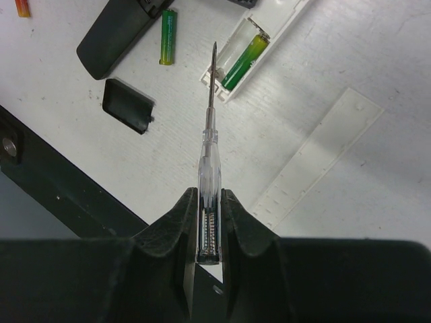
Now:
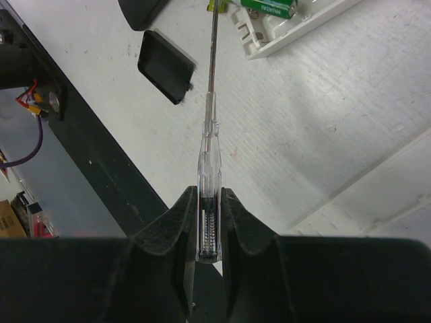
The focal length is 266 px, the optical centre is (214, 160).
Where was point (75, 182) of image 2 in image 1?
[40, 221]
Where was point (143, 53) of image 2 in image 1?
[106, 96]
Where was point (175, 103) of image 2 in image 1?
[141, 133]
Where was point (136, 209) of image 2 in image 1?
[113, 231]
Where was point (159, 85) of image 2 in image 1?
[125, 121]
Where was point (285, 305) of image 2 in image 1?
on the gripper
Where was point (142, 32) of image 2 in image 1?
[104, 80]
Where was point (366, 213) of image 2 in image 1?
[294, 188]
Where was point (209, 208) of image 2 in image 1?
moved
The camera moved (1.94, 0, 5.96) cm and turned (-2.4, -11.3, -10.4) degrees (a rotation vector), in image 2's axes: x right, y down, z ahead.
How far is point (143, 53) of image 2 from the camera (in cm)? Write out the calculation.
Match in image 1: (106, 96)
Lens distortion: small
Without the rotation = (106, 96) rotated by (2.4, 11.3, 10.4) degrees = (176, 75)
Disparity in x = 176 − 143 = 33 px
Pixels from centre = 176 − 214 = -38 px
Depth = (focal length × move right − pixels from centre × move ahead) ÷ disparity = (266 × 1.94 − (-38) × 5.96) ÷ 33 = (516.04 − (-226.48)) ÷ 33 = 742.52 ÷ 33 = 22.5 cm
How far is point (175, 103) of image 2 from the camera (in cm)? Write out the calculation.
Match in image 1: (141, 133)
Lens distortion: small
Without the rotation = (141, 133) rotated by (2.4, 11.3, 10.4) degrees = (201, 115)
Disparity in x = 201 − 175 = 26 px
Pixels from centre = 201 − 214 = -13 px
Depth = (focal length × move right − pixels from centre × move ahead) ÷ disparity = (266 × 1.94 − (-13) × 5.96) ÷ 26 = (516.04 − (-77.48)) ÷ 26 = 593.52 ÷ 26 = 22.8 cm
